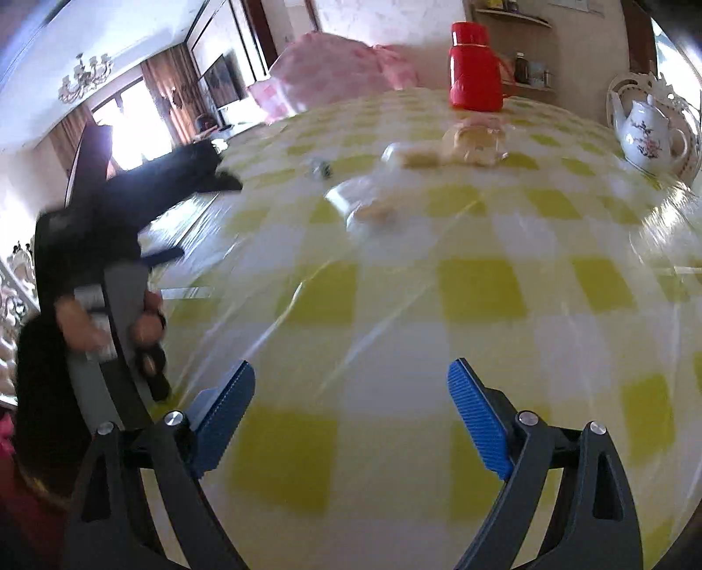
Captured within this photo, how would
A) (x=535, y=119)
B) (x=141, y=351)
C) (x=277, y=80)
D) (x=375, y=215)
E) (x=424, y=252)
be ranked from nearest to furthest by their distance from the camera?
(x=141, y=351) → (x=424, y=252) → (x=375, y=215) → (x=535, y=119) → (x=277, y=80)

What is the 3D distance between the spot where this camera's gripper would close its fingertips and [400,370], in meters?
0.028

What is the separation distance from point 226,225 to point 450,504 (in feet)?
1.088

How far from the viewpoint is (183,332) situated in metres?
0.190

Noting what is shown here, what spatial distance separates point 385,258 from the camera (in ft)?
0.657

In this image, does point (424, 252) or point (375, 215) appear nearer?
point (424, 252)

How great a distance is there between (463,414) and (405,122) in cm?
52.2

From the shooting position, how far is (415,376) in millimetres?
137

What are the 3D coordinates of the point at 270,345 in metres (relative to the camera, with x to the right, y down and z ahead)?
(-0.054, 0.035, 0.168)

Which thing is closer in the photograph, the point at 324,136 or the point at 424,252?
the point at 424,252

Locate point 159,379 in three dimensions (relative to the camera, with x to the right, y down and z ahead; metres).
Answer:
(-0.104, 0.048, 0.112)

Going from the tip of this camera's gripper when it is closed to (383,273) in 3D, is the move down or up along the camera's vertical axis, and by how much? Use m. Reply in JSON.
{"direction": "up", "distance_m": 0.049}

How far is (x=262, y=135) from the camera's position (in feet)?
1.991

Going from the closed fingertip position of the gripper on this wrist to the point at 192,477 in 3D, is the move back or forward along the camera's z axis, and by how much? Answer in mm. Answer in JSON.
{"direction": "back", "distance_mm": 83}

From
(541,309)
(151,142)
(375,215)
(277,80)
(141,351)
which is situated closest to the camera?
(141,351)

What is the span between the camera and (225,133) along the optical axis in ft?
9.127

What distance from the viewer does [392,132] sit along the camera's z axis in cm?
41.1

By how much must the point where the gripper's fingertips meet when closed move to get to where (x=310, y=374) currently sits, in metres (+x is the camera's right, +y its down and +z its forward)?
(-0.026, 0.011, 0.020)

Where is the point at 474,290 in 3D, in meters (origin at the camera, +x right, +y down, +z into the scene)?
(0.080, -0.001, 0.166)

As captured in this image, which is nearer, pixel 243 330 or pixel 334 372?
pixel 334 372

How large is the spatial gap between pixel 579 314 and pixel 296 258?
221 mm

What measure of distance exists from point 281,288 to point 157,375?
113mm

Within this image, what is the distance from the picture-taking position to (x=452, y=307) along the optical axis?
161 mm

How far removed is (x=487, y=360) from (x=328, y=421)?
0.092 m

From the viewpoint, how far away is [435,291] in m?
0.171

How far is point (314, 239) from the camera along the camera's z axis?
0.234 meters

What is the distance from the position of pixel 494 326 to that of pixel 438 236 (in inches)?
3.57
